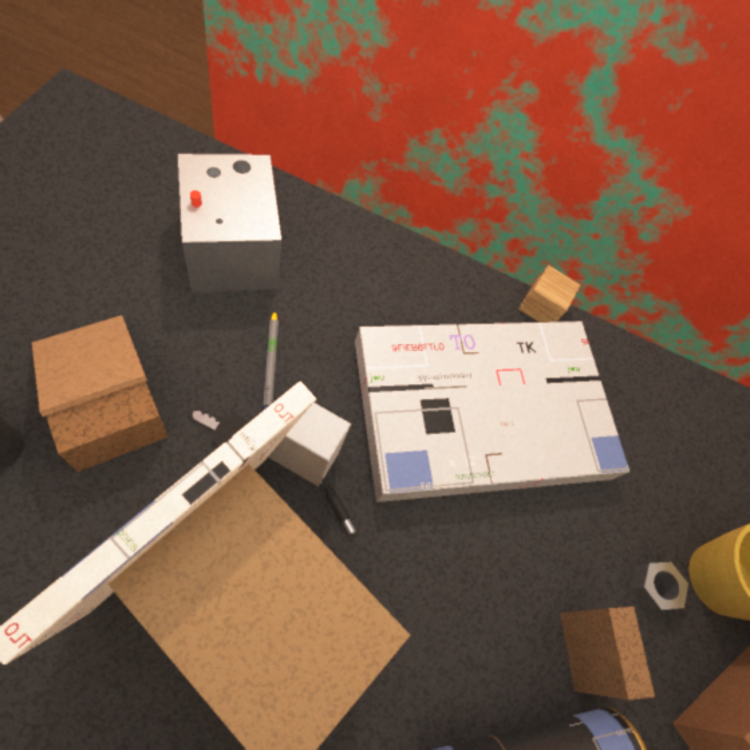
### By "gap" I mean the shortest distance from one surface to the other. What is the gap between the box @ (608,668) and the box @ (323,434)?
~198 millimetres

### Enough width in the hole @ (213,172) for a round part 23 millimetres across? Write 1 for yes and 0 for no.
0

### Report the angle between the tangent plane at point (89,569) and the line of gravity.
~80 deg

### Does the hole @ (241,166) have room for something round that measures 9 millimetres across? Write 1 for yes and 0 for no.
1

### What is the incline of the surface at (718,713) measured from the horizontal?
~90 deg

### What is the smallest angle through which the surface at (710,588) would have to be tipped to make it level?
~81 deg

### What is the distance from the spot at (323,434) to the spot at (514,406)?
~167 millimetres

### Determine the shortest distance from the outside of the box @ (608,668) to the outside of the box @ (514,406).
~92 millimetres

